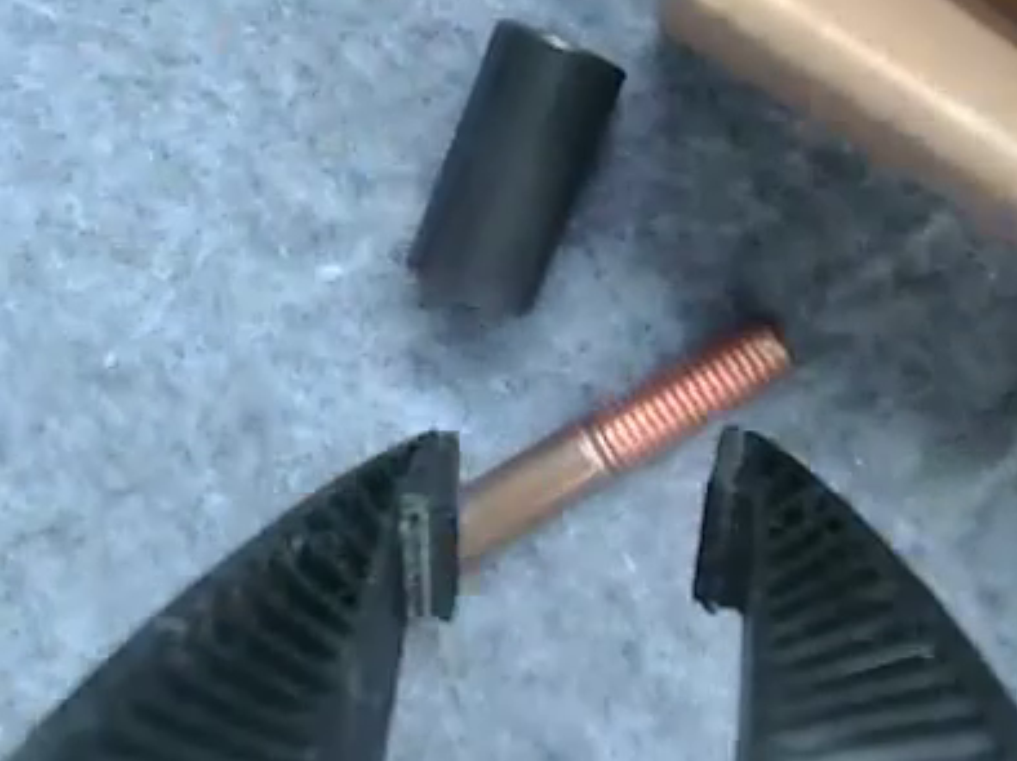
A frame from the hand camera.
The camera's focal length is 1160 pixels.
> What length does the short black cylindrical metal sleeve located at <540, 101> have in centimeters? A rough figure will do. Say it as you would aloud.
four centimetres
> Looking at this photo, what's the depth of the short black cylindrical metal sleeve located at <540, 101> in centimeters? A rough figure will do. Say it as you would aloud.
fourteen centimetres
